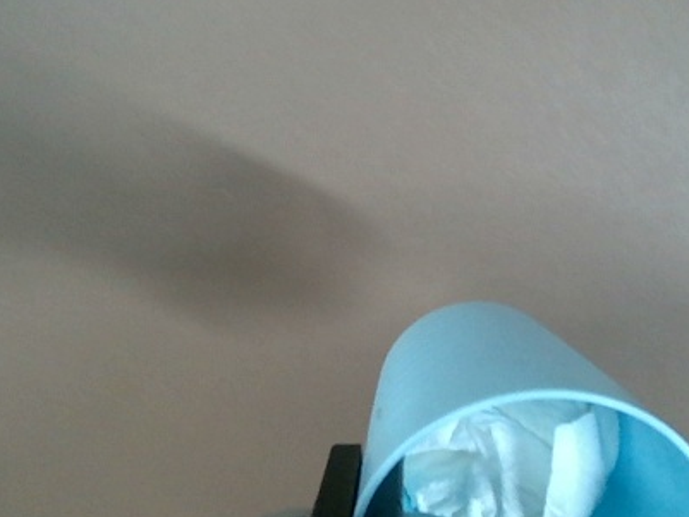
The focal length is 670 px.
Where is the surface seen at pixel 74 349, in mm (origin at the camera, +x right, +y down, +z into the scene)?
(-125, 42, 322)

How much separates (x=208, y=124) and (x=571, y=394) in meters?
0.21

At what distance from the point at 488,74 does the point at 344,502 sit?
0.21m

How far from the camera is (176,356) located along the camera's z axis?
324mm

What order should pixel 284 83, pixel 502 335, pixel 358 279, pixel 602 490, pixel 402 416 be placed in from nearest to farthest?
1. pixel 402 416
2. pixel 602 490
3. pixel 502 335
4. pixel 284 83
5. pixel 358 279

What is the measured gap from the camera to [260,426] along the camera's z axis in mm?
336

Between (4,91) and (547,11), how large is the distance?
228 mm

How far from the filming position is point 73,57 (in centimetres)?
28.2

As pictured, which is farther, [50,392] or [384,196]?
[50,392]

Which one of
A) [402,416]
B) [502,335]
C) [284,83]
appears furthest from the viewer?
[284,83]

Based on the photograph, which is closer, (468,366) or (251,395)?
(468,366)

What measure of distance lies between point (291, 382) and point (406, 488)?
0.537 ft

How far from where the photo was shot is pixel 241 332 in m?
0.32

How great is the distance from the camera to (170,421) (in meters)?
0.34

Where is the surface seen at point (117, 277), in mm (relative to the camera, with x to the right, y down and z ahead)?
(-102, 9, 311)

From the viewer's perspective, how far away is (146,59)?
28.2 centimetres

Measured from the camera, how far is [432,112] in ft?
0.95

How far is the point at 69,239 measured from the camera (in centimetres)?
30.5

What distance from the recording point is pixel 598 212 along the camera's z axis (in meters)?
0.30

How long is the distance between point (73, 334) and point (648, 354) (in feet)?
0.92

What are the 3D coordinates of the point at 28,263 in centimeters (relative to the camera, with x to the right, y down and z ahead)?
(-13.9, 0.2, 30.9)

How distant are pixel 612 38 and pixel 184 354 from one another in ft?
0.80
